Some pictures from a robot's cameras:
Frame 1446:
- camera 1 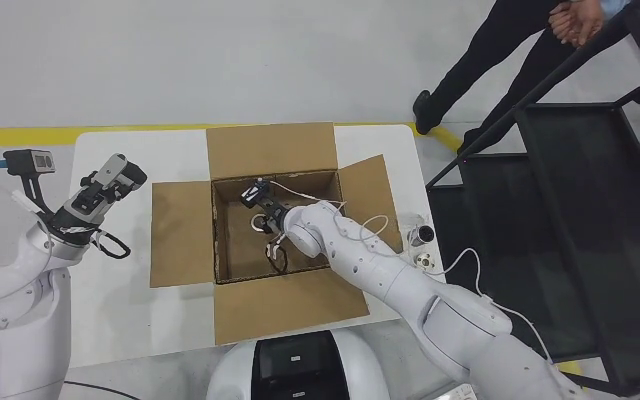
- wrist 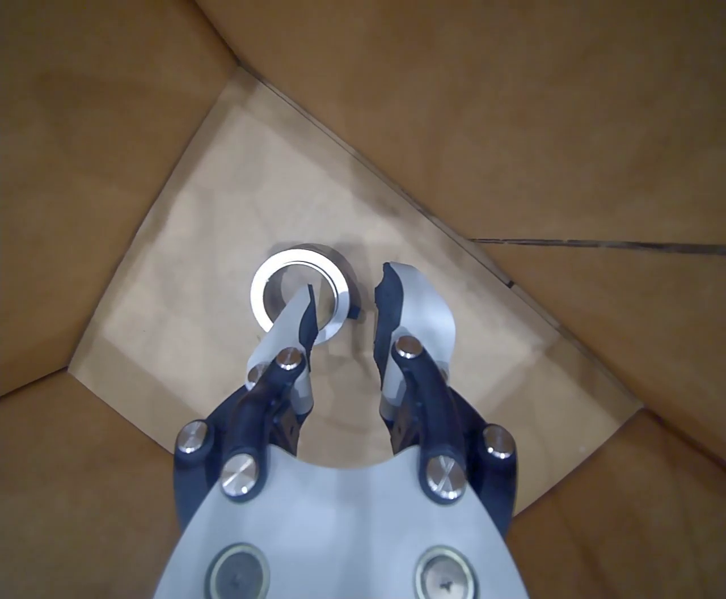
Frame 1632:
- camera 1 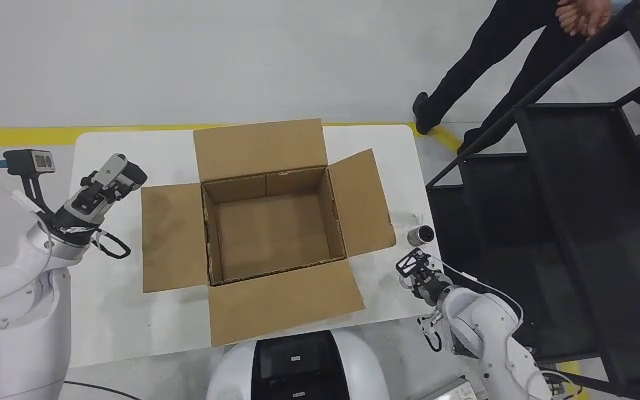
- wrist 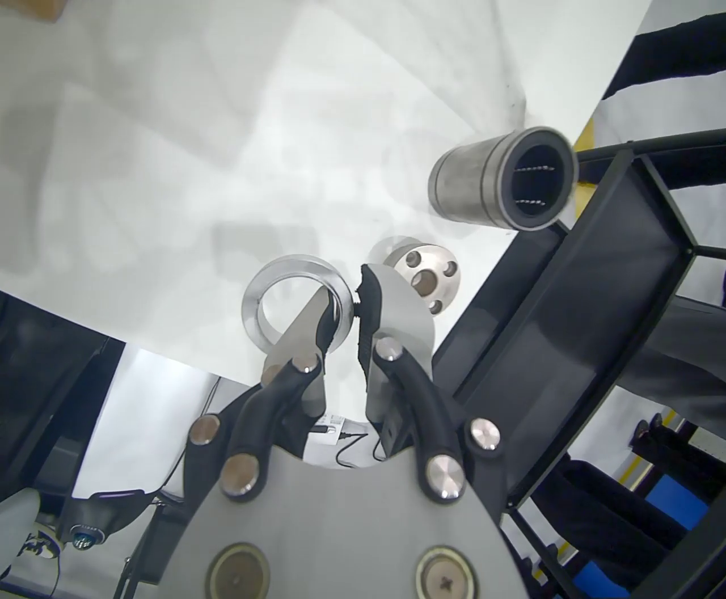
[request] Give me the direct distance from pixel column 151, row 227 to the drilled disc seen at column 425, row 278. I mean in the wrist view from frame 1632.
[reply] About 182mm
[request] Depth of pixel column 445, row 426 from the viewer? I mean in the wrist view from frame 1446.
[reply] About 66mm
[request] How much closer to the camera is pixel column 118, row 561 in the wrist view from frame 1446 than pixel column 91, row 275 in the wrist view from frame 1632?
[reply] 53mm
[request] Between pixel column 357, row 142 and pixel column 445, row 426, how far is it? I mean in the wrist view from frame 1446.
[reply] About 118mm
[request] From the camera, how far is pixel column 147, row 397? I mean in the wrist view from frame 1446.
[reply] About 163mm
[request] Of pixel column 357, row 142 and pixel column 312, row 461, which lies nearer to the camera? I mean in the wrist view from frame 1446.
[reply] Pixel column 357, row 142
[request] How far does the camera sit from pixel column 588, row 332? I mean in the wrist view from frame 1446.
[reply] About 118mm
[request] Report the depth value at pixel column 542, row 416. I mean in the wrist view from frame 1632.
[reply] About 608mm
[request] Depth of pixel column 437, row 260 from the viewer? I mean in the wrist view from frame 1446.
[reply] About 137mm
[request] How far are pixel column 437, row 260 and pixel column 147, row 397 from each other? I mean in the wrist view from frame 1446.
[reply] About 191mm
